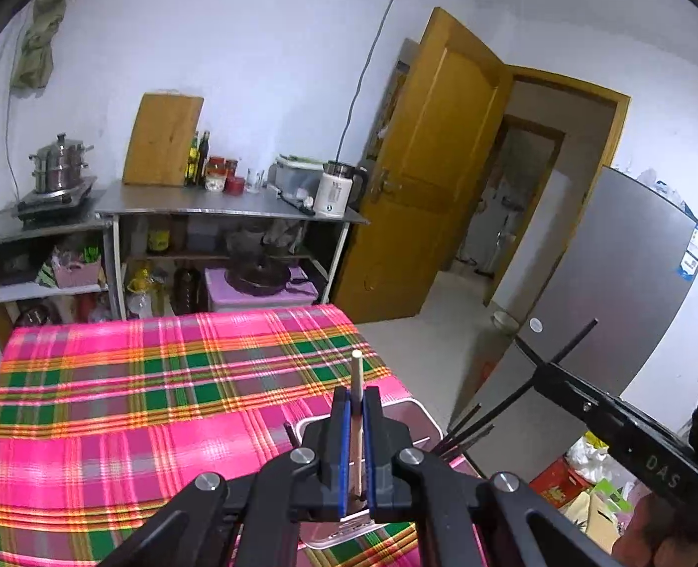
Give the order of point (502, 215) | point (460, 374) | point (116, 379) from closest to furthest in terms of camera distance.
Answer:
point (116, 379)
point (460, 374)
point (502, 215)

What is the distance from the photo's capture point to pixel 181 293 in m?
1.50

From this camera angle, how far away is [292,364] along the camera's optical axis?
0.52 m

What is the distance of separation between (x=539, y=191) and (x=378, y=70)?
1.96 meters

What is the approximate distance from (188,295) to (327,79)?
1.39 meters

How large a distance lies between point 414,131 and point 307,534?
5.332ft

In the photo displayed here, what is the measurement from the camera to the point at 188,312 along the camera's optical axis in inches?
60.05

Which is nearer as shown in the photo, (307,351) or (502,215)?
(307,351)

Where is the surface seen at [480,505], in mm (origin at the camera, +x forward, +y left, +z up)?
(56, -33, -54)

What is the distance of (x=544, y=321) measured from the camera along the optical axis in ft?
3.19

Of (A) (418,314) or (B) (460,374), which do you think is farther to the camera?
(A) (418,314)

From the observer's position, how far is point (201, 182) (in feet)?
4.32

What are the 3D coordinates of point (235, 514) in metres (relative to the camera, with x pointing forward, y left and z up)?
(0.056, 0.029, -0.056)

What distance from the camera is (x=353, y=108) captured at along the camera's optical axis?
1566 mm

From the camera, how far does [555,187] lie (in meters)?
2.31

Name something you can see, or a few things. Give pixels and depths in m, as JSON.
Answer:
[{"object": "pale chopstick", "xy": [357, 382], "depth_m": 0.110}, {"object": "pink holder", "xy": [412, 412], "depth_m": 0.326}]

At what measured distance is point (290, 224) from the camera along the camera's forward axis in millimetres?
1590

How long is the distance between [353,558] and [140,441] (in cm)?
30.8
